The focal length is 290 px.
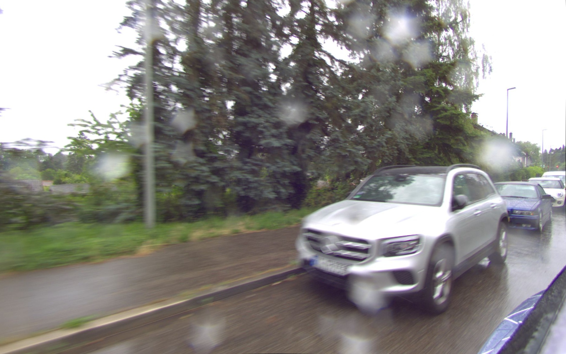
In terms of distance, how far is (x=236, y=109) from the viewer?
356 inches

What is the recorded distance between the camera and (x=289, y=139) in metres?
9.41

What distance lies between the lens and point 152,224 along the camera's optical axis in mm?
7172

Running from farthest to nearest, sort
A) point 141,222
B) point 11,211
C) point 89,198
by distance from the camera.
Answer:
point 89,198 > point 11,211 > point 141,222

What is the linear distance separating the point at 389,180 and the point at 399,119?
9.16 metres

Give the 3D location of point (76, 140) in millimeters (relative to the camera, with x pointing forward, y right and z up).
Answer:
(14331, -9919, 1538)

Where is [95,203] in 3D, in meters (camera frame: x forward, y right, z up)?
(8.74, -5.48, -0.85)

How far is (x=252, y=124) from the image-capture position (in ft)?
28.2

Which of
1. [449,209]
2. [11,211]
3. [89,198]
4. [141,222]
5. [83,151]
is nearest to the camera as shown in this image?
[449,209]

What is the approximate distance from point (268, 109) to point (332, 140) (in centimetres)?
251

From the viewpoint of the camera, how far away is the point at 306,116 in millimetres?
10213

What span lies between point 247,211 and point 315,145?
3089 mm

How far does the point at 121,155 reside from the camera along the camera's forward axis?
7.02 m

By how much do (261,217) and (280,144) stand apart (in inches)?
80.7

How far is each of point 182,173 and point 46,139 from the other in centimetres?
323

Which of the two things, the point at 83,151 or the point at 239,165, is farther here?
the point at 83,151

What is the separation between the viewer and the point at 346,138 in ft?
31.2

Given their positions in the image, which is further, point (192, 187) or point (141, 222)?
point (192, 187)

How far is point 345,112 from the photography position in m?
9.26

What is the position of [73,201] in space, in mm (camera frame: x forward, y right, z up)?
(8235, -5776, -766)

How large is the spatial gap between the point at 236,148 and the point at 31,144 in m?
5.20

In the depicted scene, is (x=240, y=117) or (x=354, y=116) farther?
(x=354, y=116)

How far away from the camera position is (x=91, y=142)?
14.8m
